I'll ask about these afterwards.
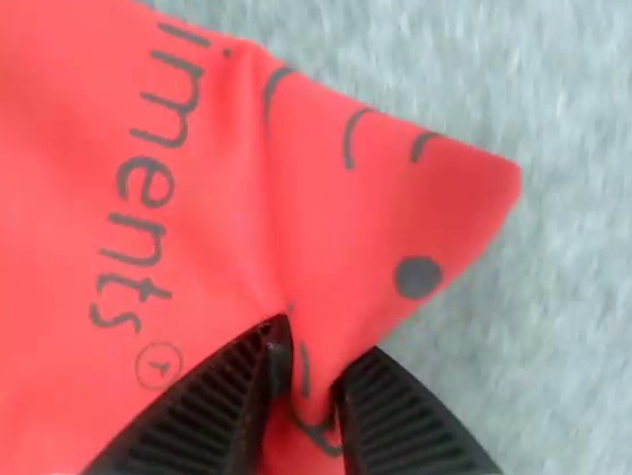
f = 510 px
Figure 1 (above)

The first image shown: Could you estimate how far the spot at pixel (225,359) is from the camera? The depth is 113 millimeters.
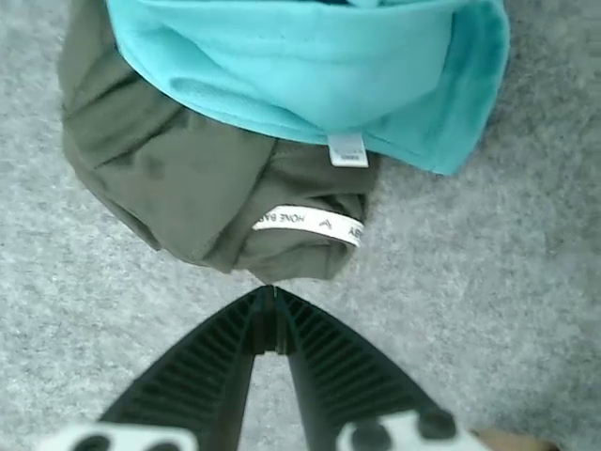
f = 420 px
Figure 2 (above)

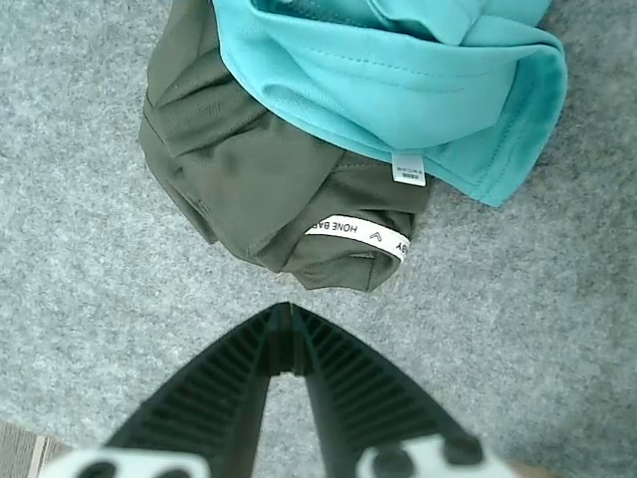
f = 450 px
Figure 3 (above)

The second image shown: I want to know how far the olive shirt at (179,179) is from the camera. Its depth is about 161 millimeters.
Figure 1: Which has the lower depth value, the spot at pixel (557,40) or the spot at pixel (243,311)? That's the spot at pixel (243,311).
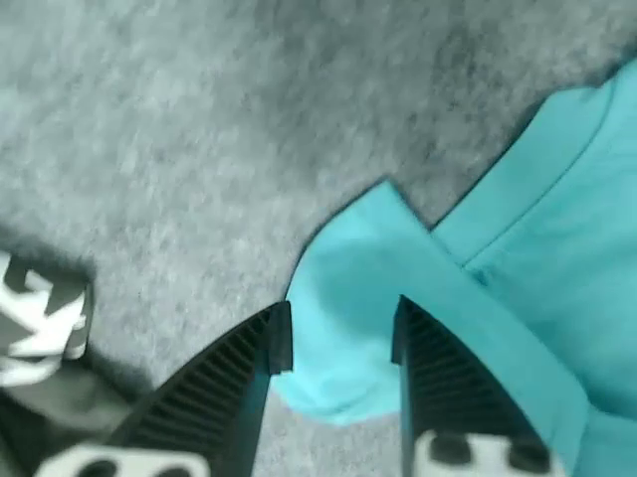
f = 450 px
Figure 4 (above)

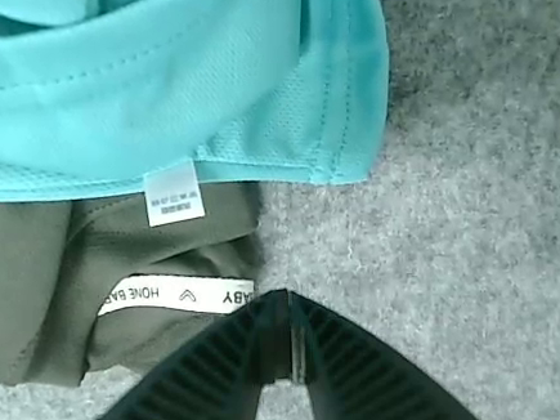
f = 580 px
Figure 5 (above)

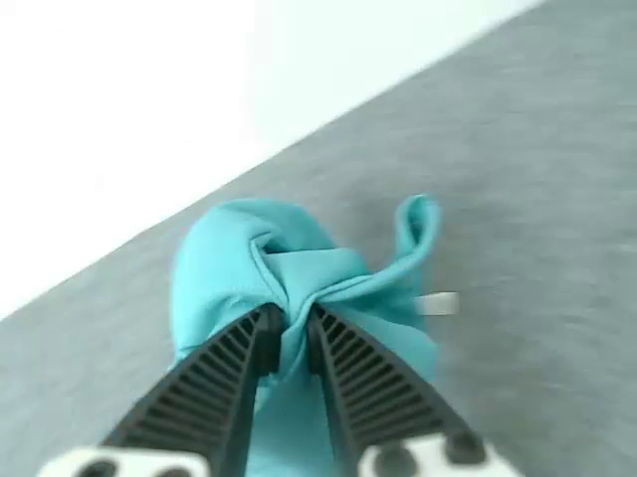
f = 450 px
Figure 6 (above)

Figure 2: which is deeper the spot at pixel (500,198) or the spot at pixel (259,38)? The spot at pixel (500,198), it's more distant.
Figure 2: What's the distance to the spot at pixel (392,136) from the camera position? Somewhere near 171 millimeters.
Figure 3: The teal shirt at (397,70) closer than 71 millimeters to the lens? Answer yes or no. No
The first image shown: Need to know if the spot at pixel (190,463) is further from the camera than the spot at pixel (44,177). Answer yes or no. No
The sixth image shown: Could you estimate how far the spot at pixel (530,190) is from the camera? 376 millimeters from the camera.
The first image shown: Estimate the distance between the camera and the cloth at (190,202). 129 millimeters from the camera.
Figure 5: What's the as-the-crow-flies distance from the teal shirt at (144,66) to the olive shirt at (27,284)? About 72 millimeters apart.
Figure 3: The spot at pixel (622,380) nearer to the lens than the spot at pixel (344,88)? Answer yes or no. No
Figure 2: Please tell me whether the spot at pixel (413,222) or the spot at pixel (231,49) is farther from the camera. Probably the spot at pixel (413,222).
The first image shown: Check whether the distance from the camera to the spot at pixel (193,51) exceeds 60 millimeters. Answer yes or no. Yes
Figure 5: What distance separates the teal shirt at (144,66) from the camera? Looks like 120 millimeters.
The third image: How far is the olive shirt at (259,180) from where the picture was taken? 185 millimeters, roughly.
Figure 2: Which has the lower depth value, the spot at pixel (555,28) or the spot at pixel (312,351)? The spot at pixel (312,351) is in front.
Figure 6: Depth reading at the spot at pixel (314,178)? Around 446 millimeters.
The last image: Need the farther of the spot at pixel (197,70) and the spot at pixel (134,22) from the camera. The spot at pixel (197,70), by depth.
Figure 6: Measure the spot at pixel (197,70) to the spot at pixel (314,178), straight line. Looks like 144 millimeters.
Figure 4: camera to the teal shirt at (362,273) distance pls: The camera is 171 millimeters from the teal shirt at (362,273).
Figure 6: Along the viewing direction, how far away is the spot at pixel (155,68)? I'd say 354 millimeters.
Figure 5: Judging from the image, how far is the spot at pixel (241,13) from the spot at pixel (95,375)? I get 139 millimeters.
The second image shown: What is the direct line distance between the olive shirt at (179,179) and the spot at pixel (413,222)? approx 107 millimeters
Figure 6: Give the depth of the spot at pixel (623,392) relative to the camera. That's 300 millimeters.
